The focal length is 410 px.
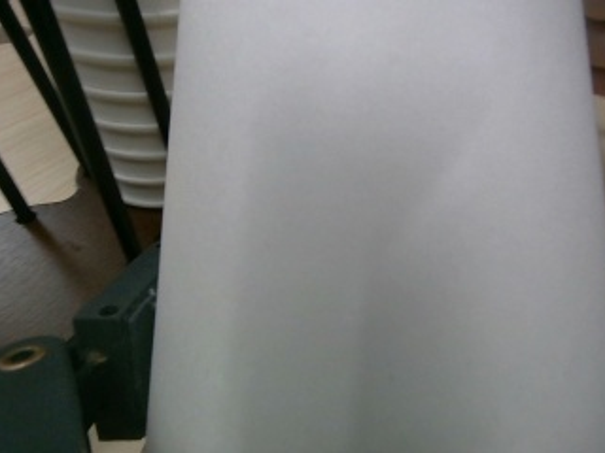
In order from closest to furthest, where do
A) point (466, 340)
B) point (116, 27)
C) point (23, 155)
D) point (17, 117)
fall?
point (466, 340)
point (116, 27)
point (23, 155)
point (17, 117)

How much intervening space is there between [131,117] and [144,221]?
48mm

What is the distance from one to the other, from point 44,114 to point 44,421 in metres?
0.287

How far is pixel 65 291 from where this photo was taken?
158 mm

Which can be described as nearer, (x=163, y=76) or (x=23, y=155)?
(x=163, y=76)

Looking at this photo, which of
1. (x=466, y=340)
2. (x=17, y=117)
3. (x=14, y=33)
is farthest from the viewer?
(x=17, y=117)

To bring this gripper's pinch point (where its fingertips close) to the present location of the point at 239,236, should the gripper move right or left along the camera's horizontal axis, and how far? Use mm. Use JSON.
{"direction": "left", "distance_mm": 25}

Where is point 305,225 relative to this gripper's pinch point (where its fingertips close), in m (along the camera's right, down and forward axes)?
(-0.016, -0.007, -0.058)

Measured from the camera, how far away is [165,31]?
14.1 centimetres

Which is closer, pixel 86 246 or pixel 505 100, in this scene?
pixel 505 100

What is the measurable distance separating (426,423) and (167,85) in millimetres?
145

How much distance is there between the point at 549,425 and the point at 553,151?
3.5 cm

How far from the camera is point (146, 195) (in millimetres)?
187

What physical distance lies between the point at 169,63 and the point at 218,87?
0.334 ft

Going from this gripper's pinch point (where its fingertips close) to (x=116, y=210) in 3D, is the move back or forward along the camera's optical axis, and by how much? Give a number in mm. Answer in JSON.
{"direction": "forward", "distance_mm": 34}

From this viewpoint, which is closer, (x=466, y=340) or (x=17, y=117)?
(x=466, y=340)

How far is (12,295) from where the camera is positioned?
157 mm

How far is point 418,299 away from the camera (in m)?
0.051

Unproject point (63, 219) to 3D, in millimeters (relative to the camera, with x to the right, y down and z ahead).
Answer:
(-107, -3, 187)

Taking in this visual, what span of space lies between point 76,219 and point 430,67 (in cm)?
17.9

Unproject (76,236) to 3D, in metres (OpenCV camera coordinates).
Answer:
(-0.097, 0.004, 0.180)

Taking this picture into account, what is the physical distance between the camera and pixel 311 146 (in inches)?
2.13

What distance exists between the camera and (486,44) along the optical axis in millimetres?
54

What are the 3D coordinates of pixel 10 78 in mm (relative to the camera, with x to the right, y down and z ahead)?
(-220, -112, 316)

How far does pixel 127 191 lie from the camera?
18.7 centimetres

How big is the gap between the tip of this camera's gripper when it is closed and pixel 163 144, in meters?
0.101

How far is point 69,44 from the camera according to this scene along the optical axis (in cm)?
14.5
